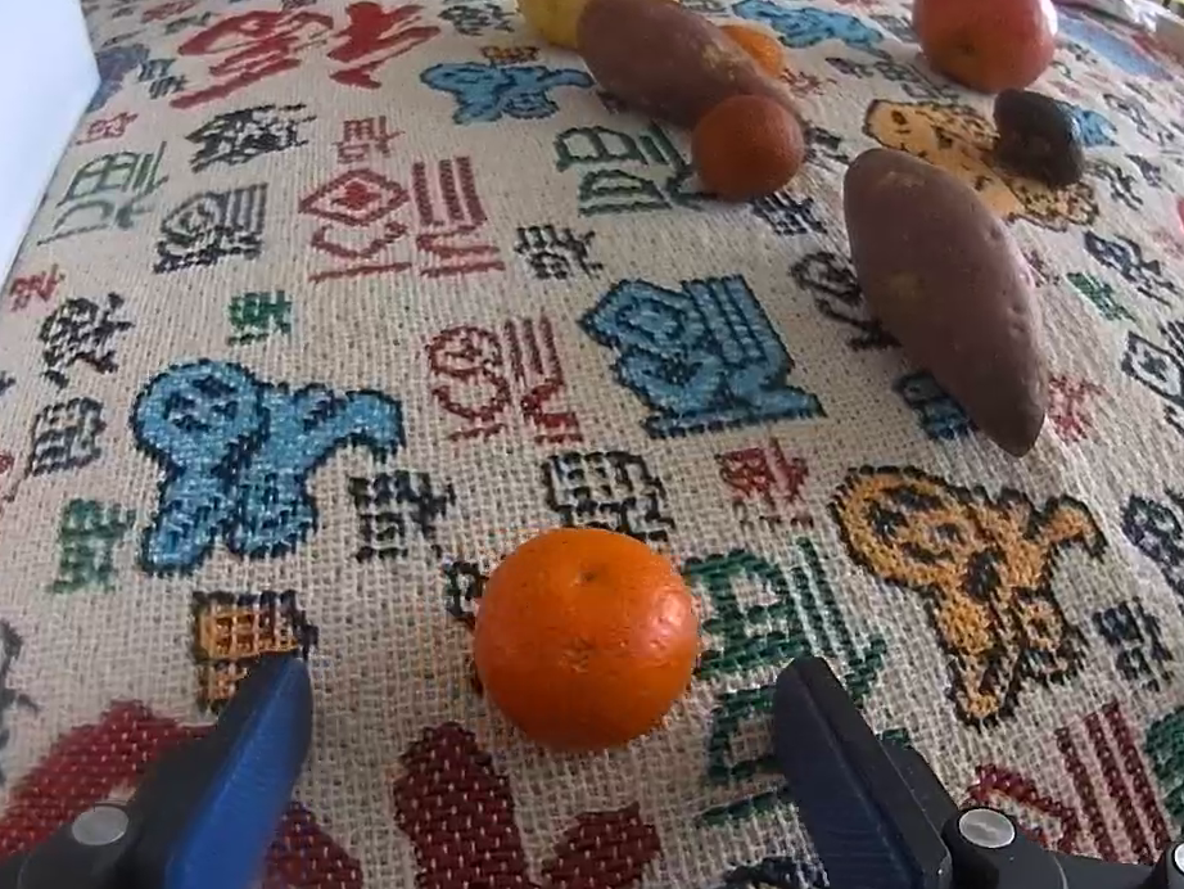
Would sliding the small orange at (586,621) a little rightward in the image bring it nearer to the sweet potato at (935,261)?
yes

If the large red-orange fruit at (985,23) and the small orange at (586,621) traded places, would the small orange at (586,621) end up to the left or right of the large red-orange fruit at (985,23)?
right

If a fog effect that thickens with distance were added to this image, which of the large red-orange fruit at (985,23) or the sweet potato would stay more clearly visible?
the sweet potato

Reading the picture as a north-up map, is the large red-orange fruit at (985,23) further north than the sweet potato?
yes

